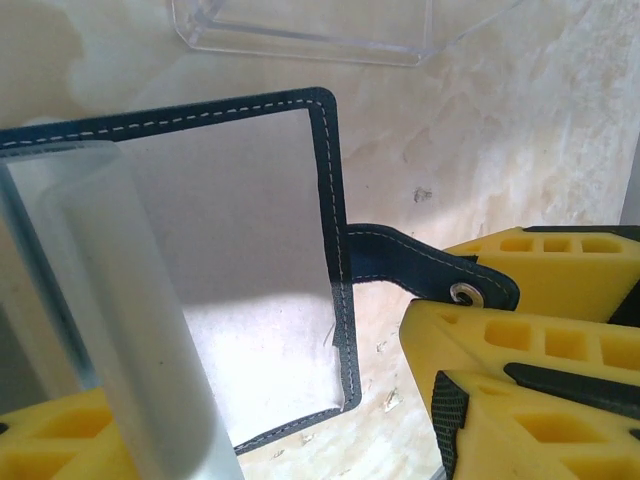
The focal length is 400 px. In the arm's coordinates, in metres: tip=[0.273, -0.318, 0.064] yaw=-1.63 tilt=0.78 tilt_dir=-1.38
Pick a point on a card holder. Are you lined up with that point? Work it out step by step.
Card holder: at (236, 175)
Going straight down, the gripper lands at: (213, 318)
Offset right in the picture ≈ -0.006 m, ignoring height (the point only appears right of the landing spot because of the viewpoint)
Offset up in the picture ≈ 0.048 m
Picture right, in the arm's axes = (cos(yaw), sin(yaw)) = (cos(-1.63), sin(-1.63)) = (-0.059, -0.998)
Picture up, in the arm's axes = (-sin(yaw), cos(yaw)) = (0.998, -0.059)
Move = offset right × picture right + offset up × picture up = -0.006 × (-0.059, -0.998) + 0.048 × (0.998, -0.059) = (0.048, 0.003) m
Goal = tip + move = (0.273, -0.318) + (0.048, 0.003) = (0.321, -0.315) m
Distance to move = √(0.048² + 0.003²) = 0.048 m
Lined up (within 0.02 m)? 0.048 ≥ 0.02, so no
